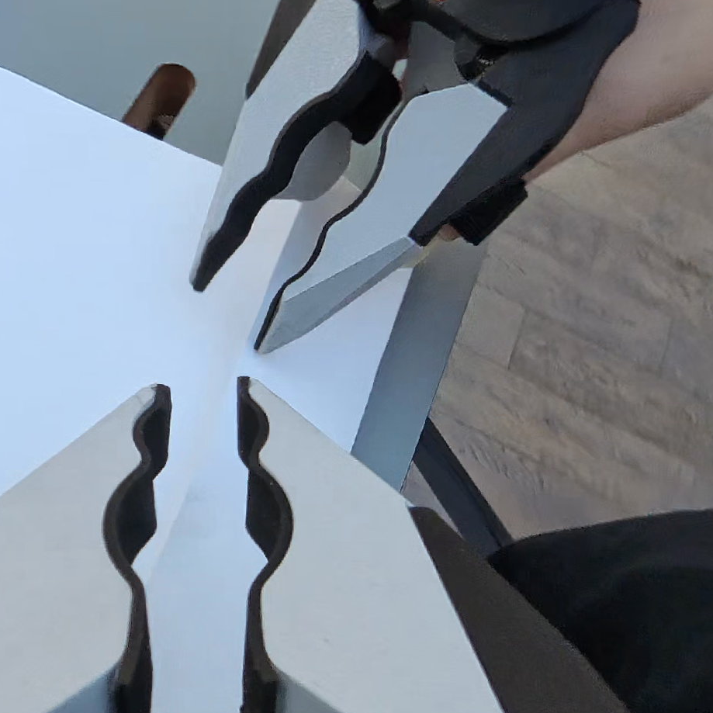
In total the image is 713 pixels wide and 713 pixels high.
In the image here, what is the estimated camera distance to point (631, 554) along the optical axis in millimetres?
473

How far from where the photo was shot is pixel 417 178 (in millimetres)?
203

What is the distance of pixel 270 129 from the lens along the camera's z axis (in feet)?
0.714

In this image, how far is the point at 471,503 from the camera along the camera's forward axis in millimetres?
1251

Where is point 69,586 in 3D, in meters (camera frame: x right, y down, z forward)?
(-0.037, 0.030, 0.072)

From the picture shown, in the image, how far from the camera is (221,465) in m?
0.235

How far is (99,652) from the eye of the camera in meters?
0.064

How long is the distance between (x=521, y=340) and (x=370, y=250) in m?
1.317

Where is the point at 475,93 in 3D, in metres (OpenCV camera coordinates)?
(0.029, -0.071, 0.200)

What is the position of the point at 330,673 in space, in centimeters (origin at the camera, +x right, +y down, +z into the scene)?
(-0.3, 3.6, 6.8)

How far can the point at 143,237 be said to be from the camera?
264 millimetres

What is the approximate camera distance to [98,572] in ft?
0.246

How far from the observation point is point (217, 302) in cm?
26.4
